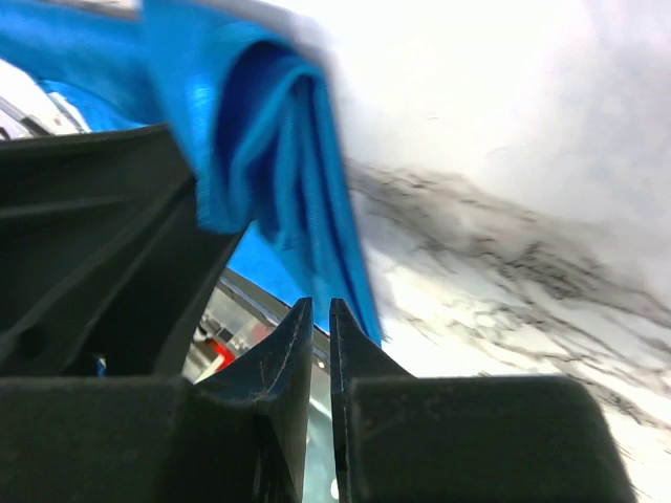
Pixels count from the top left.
(1) Any idea how far the point at x=216, y=259 is from the point at x=393, y=40 in cm? Tell me briefly.
Solution: Roughly 9.9 cm.
(2) Any idea how far the point at x=639, y=315 is from the point at x=531, y=355 in cm? Tell me briefly.
Solution: Roughly 5.0 cm.
(3) Any idea how far the point at x=106, y=23 is from the point at x=630, y=414 in cm? Tell me briefly.
Solution: Roughly 21.5 cm.
(4) At what distance from the camera does the point at x=639, y=315 appear in cm? Tell me briefly.
Solution: Depth: 9.4 cm.
(5) Report the depth value at the point at x=531, y=355. Report lengths in cm. Tell me briefly.
Solution: Approximately 14.0 cm.
(6) Tell me: the point at x=630, y=414 or the point at x=393, y=40, which is nearer the camera? Tell me briefly.
Solution: Going with the point at x=393, y=40.
